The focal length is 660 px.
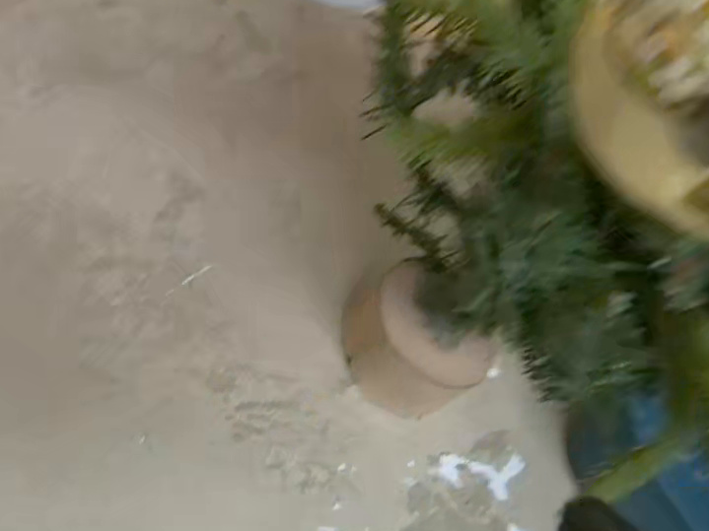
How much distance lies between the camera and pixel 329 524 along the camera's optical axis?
1.228 feet

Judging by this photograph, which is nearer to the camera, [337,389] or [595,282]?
[595,282]

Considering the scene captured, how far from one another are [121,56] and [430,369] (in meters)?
0.292

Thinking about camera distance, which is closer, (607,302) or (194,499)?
(607,302)

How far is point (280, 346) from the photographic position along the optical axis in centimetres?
40.7

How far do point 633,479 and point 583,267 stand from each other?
78mm

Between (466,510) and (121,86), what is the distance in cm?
33.5

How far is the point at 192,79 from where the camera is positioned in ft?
1.558

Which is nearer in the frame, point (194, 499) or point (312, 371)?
point (194, 499)

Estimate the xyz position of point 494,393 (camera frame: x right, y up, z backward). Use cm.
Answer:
(8.6, -7.5, -47.4)

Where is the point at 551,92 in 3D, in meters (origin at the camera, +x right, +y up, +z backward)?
(0.064, 0.056, -0.232)

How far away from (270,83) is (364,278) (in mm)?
168

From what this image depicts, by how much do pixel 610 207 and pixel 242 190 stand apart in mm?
280

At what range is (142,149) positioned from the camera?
423 millimetres

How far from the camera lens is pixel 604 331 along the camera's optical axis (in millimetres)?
224

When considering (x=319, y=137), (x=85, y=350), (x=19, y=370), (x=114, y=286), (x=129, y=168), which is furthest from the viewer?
(x=319, y=137)

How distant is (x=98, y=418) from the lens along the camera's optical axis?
33.3cm

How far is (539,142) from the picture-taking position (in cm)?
23.2

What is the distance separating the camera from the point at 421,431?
0.431 metres

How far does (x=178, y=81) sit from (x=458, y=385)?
27.2cm

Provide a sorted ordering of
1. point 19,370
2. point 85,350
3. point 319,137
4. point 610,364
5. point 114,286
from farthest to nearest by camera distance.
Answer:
point 319,137 → point 114,286 → point 85,350 → point 19,370 → point 610,364

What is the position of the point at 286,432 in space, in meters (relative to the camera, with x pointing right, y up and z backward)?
(-0.041, -0.085, -0.384)

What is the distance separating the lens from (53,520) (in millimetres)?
304
